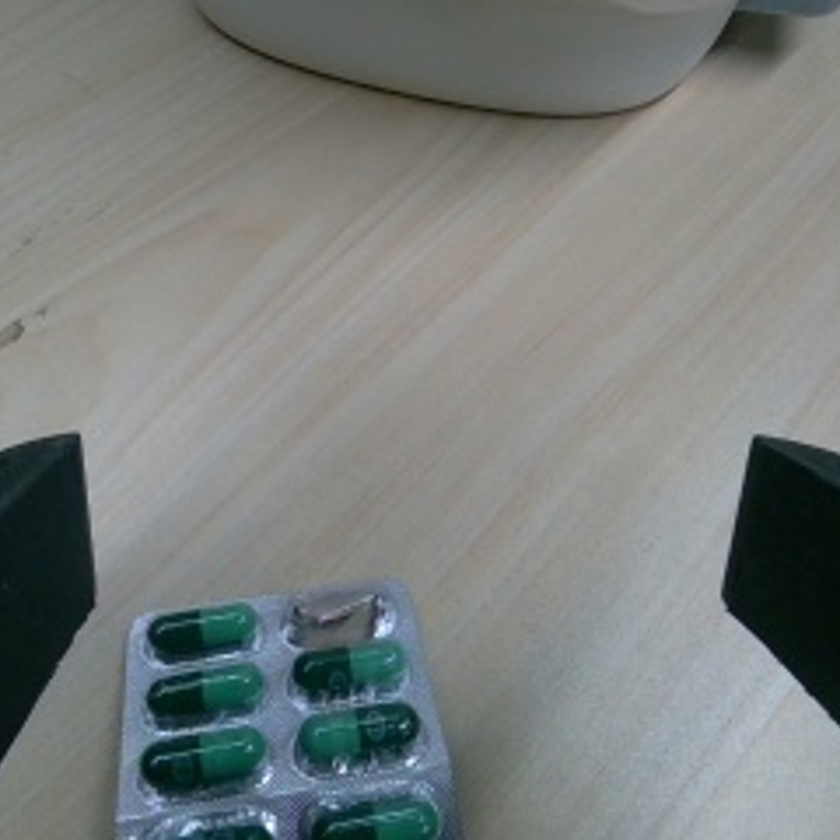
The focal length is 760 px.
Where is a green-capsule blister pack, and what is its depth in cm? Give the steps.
Pixel: (285, 740)
Edges: (124, 710), (435, 710)
Span in pixels = 435 − 124 = 311 px
True span ≈ 5.8 cm
Depth = focal length × true span / span in pixels = 760 × 5.8 / 311 = 14.2 cm
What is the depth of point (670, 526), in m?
0.168
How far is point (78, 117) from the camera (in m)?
0.228
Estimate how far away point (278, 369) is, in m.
0.186
